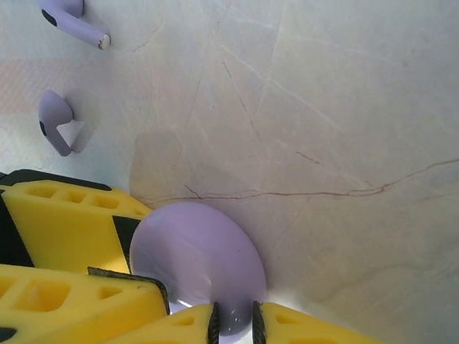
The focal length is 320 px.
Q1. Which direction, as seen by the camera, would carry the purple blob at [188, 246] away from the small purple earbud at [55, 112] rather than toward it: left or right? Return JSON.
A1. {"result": "right"}

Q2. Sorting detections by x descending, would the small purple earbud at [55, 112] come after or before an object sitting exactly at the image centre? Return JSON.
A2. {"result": "after"}

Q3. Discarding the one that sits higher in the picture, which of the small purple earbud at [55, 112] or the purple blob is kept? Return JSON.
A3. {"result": "the purple blob"}

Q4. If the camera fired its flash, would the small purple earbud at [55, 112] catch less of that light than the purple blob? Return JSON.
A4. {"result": "yes"}

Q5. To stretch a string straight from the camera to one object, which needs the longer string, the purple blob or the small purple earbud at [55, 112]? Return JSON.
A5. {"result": "the small purple earbud"}

